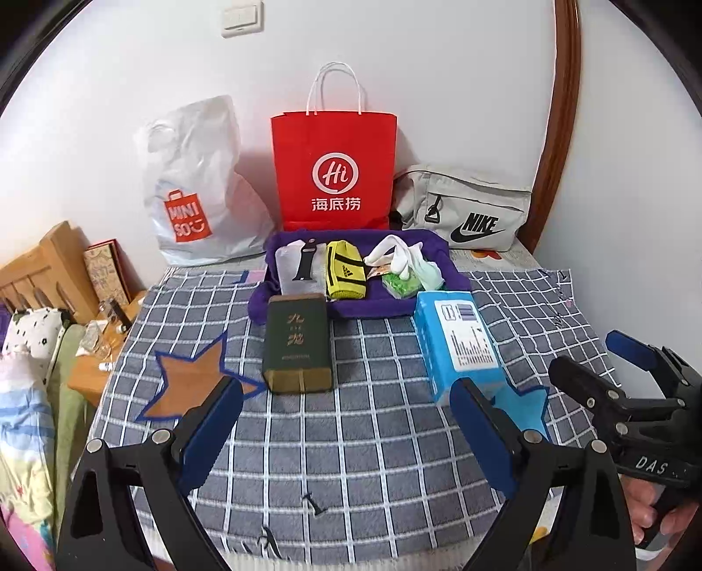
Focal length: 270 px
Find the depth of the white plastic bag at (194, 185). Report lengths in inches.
14.2 inches
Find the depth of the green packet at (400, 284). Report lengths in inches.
16.9 inches
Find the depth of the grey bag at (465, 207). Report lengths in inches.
20.0 inches
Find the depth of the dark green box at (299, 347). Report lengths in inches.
11.8 inches
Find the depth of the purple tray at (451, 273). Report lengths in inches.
18.3 inches
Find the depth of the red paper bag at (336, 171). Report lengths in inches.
18.1 inches
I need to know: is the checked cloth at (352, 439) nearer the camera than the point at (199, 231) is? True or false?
true
